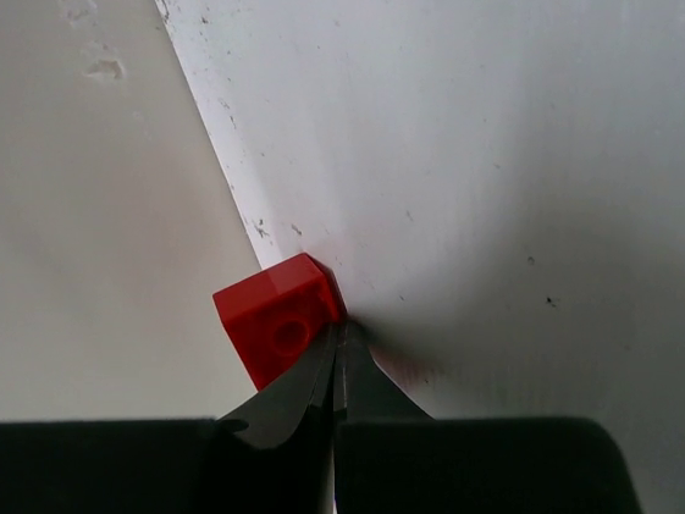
Question: How far is the red brick located at 277,316 from where the picture was taken? (in cm)
Answer: about 13.6 cm

Question: How far is the wall located at 87,215 from where the picture was taken? (in cm)
Answer: about 17.5 cm

Question: How far is pixel 33,237 from where the picture was taken? (in cm)
Answer: about 16.9 cm

